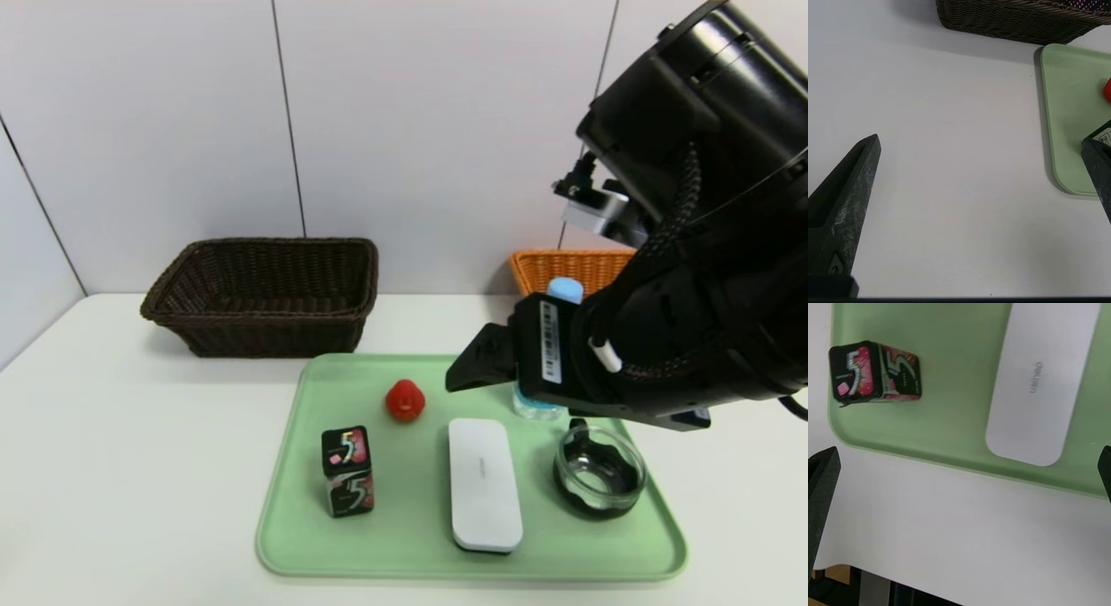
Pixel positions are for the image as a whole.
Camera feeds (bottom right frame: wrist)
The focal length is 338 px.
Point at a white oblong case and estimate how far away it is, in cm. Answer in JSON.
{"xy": [1043, 371], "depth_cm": 24.3}
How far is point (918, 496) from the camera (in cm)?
34.0
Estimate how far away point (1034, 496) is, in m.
0.294
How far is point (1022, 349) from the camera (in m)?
0.246
